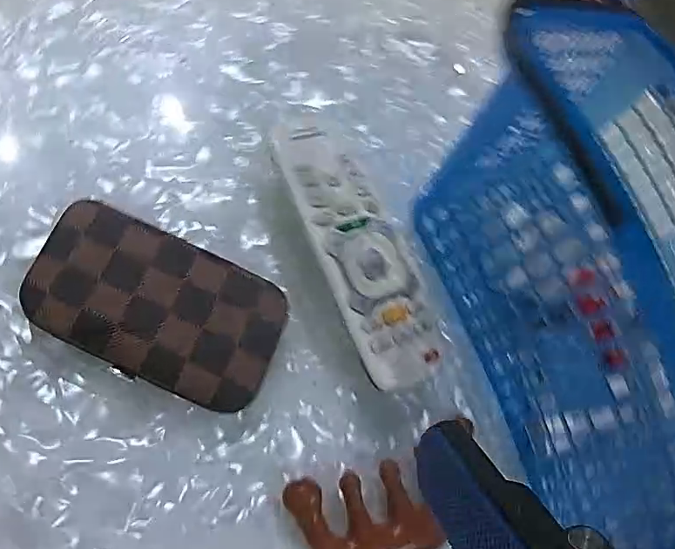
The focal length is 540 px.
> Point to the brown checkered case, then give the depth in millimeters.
<152, 304>, 214 mm
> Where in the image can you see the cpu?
I'd need a view that shows the cpu, and this one doesn't.
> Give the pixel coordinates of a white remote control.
<357, 252>
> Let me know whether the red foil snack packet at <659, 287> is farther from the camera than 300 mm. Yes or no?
There isn't a red foil snack packet in this view.
